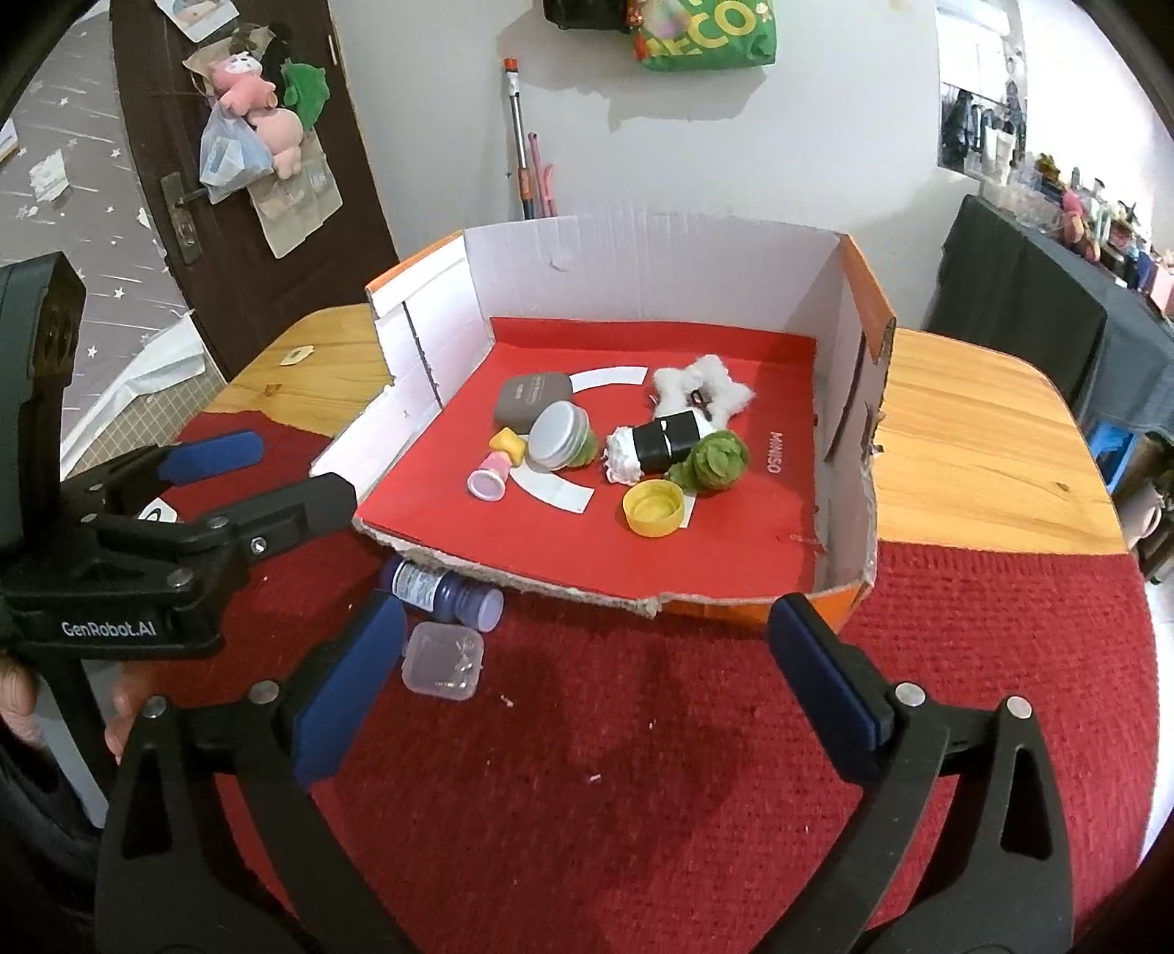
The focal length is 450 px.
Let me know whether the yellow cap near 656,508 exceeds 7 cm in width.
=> no
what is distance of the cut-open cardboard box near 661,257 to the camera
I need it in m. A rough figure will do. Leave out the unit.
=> 0.28
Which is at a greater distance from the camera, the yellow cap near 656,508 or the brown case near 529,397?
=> brown case
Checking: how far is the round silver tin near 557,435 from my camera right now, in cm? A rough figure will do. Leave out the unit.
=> 25
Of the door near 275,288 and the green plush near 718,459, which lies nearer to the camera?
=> green plush
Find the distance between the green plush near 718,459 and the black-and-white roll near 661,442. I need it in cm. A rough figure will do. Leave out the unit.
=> 4
